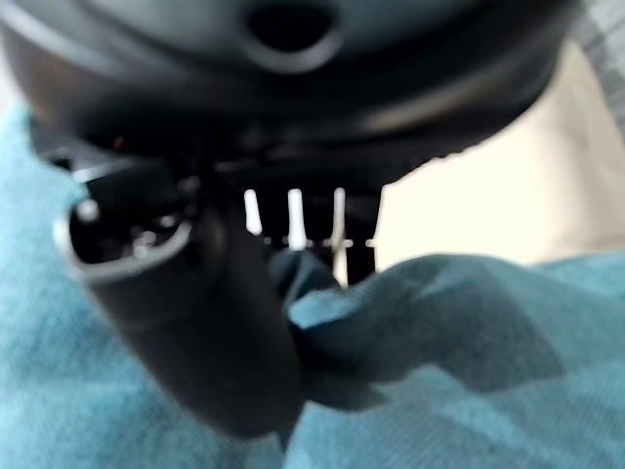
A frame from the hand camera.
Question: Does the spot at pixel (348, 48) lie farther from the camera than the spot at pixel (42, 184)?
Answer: nope

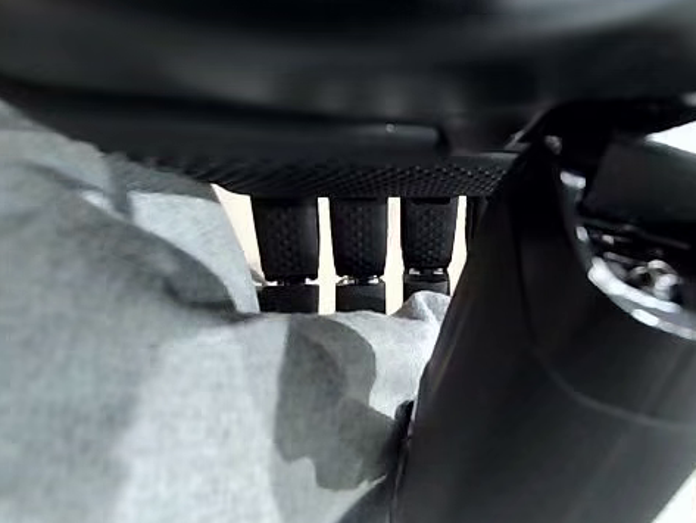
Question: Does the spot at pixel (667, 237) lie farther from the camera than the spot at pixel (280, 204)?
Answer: nope

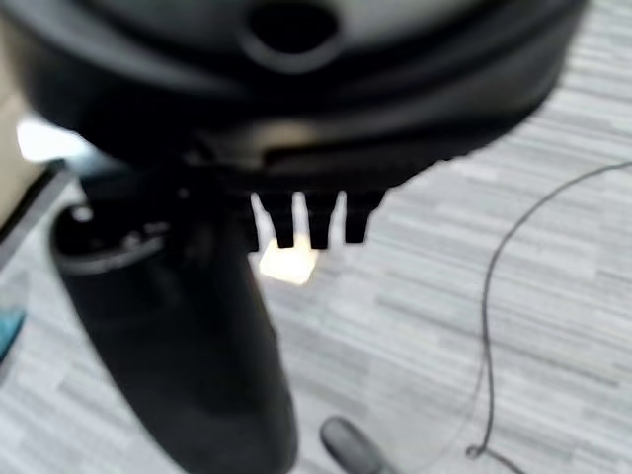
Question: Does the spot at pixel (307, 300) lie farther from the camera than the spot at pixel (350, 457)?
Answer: yep

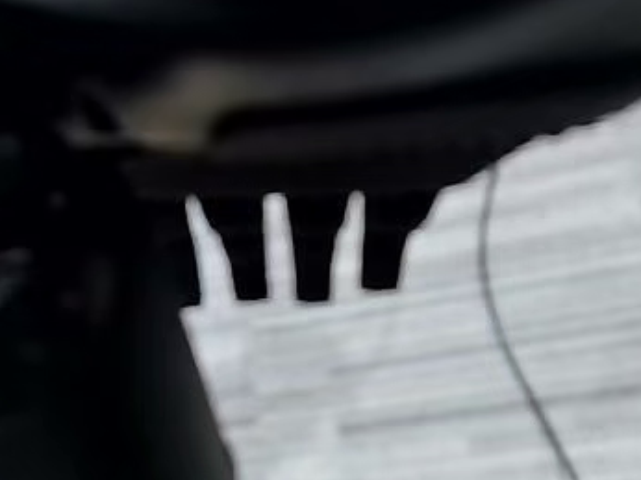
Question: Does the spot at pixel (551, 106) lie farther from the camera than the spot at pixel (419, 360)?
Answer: nope

